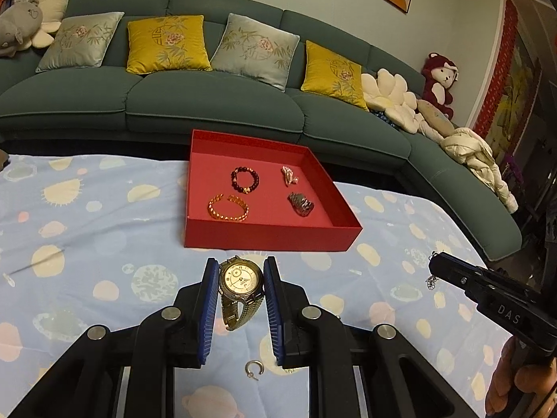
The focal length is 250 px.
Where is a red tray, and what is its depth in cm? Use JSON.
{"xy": [271, 226], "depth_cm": 28.6}
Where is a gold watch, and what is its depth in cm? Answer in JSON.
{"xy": [240, 276], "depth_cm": 11.3}
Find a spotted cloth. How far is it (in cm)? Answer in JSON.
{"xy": [65, 246], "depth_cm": 24.1}
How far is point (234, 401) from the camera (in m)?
0.167
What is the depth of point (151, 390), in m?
0.046
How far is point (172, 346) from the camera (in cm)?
6.7
